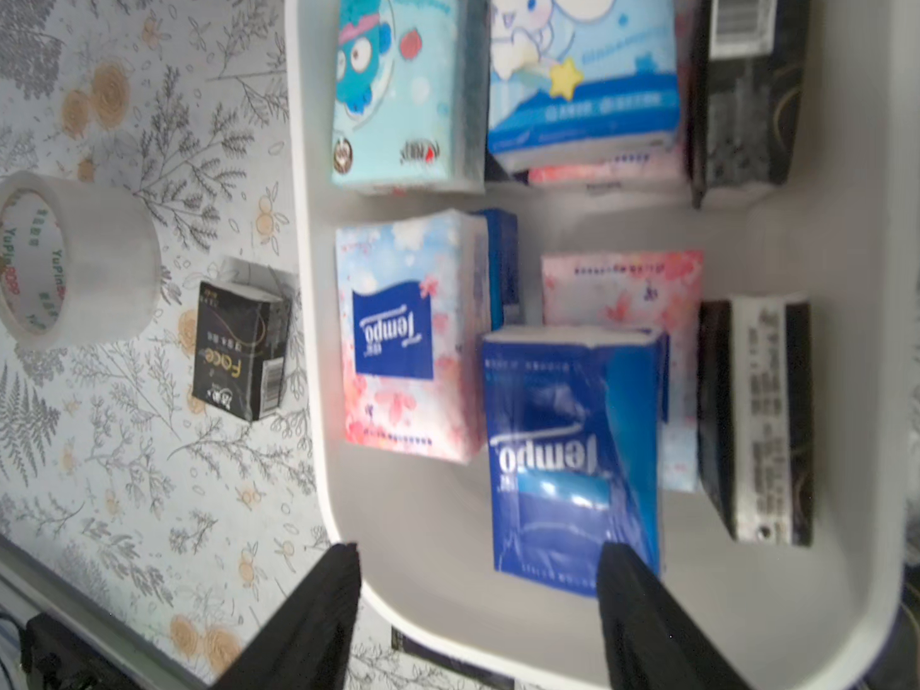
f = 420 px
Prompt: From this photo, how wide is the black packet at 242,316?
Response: Just about 4.7 centimeters.

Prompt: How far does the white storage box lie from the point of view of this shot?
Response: That's 18.2 centimeters.

